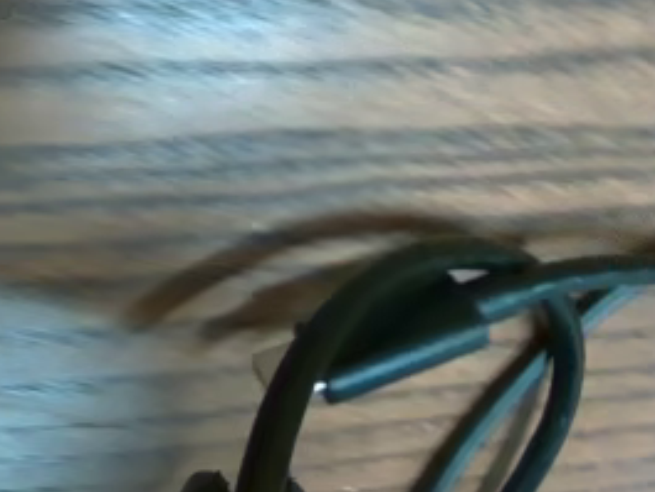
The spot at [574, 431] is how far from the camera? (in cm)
~14.7cm
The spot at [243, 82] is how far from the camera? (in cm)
~9.9cm
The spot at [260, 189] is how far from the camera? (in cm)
~10.6cm
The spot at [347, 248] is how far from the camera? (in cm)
~11.4cm
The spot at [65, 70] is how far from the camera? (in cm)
~9.1cm
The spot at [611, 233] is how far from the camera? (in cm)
~13.2cm
